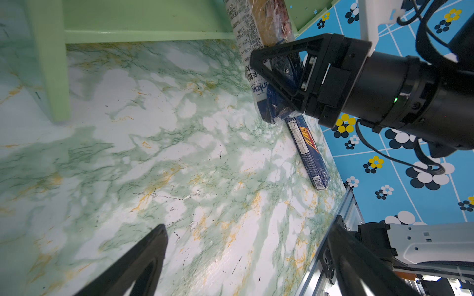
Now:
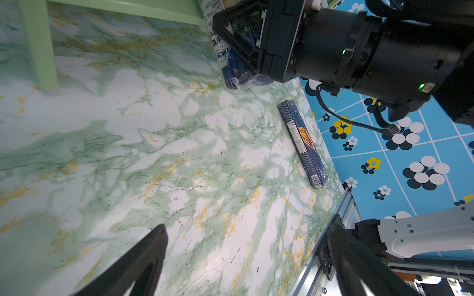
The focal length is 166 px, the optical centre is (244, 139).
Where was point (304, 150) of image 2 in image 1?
[306, 151]
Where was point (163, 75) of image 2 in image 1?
[157, 75]
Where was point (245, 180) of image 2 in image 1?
[246, 185]
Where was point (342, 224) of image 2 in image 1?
[344, 225]
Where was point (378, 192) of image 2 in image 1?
[380, 191]
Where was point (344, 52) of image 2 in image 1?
moved
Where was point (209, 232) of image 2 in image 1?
[208, 244]
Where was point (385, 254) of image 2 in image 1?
[393, 260]
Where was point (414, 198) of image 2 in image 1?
[417, 198]
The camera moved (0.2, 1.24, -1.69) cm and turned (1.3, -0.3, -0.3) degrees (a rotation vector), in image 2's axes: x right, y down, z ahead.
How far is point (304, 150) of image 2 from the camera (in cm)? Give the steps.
Match in image 1: (306, 151)
Lens distortion: small
With the camera's turn undone = (306, 151) rotated by (-1.3, 0.3, 0.3) degrees = (307, 155)
Parallax in y = 155 - 150 = 5 px, too small to triangulate
Depth by eye ~ 49.3 cm
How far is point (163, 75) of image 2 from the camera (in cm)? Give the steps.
Match in image 1: (157, 75)
Lens distortion: small
With the camera's turn undone = (157, 75) rotated by (-1.3, 0.3, 0.3) degrees = (159, 79)
Parallax in x = 159 - 163 = -4 px, too small to triangulate
Depth by eye ~ 28.4 cm
